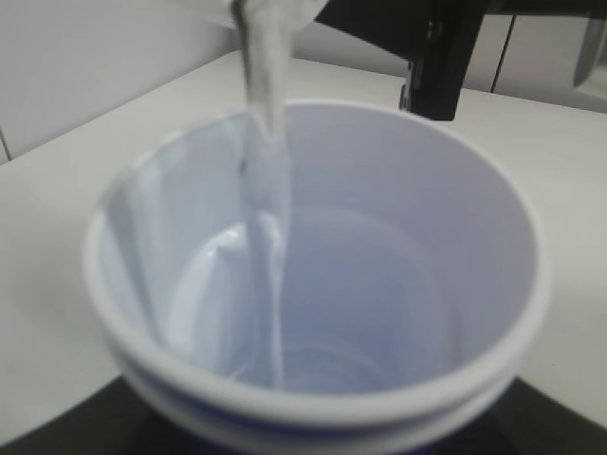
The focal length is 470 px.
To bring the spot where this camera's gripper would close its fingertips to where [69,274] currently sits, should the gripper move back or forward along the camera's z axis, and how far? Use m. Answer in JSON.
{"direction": "forward", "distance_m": 0.165}

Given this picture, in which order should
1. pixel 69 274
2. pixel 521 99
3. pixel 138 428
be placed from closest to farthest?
pixel 138 428 < pixel 69 274 < pixel 521 99

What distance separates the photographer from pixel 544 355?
261 millimetres

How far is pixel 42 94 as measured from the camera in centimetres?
40.7

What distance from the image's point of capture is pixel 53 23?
1.311 feet

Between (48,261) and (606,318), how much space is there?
13.59 inches

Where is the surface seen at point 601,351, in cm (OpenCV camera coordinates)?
(16.8, 7.8, 26.5)

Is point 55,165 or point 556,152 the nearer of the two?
point 55,165

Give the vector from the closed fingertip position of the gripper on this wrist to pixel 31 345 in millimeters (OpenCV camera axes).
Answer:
(-142, 37, 121)

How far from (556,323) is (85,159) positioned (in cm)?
37.4

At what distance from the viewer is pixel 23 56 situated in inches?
14.97

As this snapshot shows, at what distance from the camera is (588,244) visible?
1.139ft

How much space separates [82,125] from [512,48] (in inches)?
19.95

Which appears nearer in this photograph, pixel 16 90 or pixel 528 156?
pixel 16 90

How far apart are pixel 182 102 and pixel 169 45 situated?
0.086 metres

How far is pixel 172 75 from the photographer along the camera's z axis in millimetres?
568

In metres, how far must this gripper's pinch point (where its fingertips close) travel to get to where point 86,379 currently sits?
0.158

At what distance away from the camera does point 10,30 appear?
14.38 inches

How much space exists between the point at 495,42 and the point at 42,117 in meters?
0.518

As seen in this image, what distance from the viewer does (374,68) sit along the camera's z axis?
0.645 metres

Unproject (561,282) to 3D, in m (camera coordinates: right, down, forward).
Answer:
(0.171, 0.046, 0.313)

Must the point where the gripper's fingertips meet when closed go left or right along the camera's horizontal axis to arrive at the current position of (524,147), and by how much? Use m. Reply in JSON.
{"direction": "right", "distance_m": 0.221}

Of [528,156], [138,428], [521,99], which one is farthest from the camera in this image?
[521,99]

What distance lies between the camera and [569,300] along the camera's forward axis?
0.979 ft

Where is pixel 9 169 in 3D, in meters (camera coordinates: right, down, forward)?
(-0.239, -0.035, 0.383)

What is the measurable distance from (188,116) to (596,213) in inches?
15.19

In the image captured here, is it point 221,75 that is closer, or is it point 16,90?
point 16,90
